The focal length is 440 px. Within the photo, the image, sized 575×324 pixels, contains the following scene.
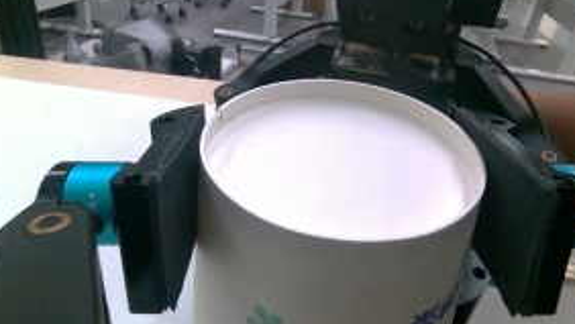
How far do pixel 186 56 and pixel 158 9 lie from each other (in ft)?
4.45

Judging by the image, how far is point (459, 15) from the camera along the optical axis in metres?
0.16

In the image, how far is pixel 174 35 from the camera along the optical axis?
1980mm

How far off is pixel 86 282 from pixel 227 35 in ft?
9.15

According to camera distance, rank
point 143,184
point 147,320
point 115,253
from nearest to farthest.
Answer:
point 143,184
point 147,320
point 115,253

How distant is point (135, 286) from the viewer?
79 mm

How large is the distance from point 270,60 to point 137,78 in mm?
448

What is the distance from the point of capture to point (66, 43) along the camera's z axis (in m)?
2.06

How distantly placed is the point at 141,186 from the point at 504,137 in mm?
72

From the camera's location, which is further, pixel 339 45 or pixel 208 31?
pixel 208 31

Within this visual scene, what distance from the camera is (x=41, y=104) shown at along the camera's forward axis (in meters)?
0.48

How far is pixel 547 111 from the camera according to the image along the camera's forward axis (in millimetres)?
293

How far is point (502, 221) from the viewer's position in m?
0.09

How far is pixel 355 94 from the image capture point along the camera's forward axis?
0.386 feet

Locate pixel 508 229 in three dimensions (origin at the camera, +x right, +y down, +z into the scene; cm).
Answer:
(4.2, 1.3, 8.6)

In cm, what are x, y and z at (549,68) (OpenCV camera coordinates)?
(166.0, -59.6, 275.6)

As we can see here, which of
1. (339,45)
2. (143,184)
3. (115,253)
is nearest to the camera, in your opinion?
(143,184)

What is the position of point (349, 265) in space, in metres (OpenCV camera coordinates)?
(0.010, 0.017, 0.075)

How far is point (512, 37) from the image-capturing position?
327.6cm

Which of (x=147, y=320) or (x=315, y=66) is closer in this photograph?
(x=315, y=66)

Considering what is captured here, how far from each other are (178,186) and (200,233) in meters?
0.01

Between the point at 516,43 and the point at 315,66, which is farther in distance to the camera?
the point at 516,43

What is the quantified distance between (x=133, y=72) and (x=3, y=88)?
0.16 metres
